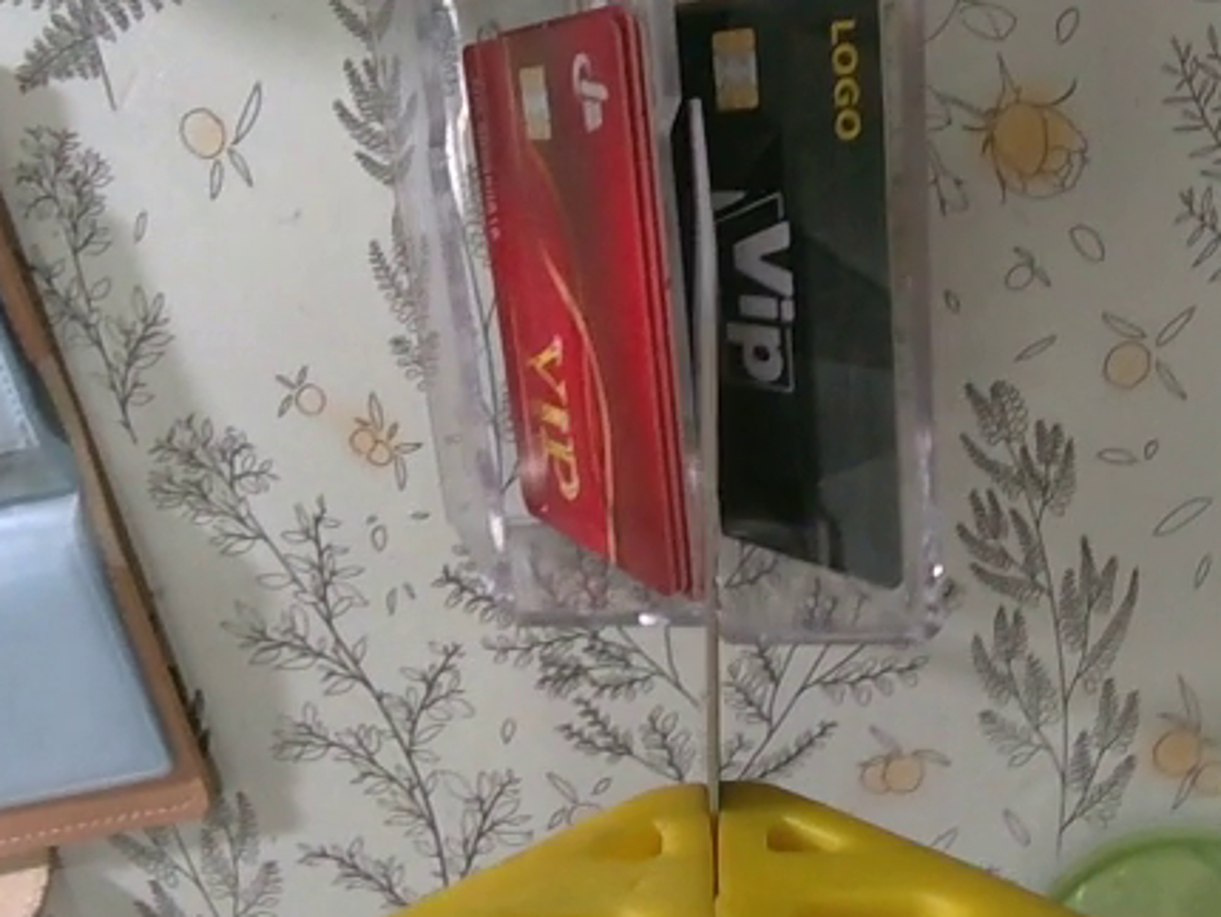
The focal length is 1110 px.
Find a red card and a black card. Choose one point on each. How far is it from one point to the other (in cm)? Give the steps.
Red card: pixel (560, 117), depth ~ 16.5 cm
Black card: pixel (782, 61), depth ~ 15.0 cm
Difference across the image ~ 3.2 cm
Depth difference = 16.5 - 15.0 = 1.5 cm
Total distance = sqrt(difference across the image**2 + depth difference**2) = sqrt(3.2**2 + 1.5**2) = 3.5 cm
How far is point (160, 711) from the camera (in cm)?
22.5
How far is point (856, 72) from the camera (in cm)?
14.5
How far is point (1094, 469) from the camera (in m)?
0.222
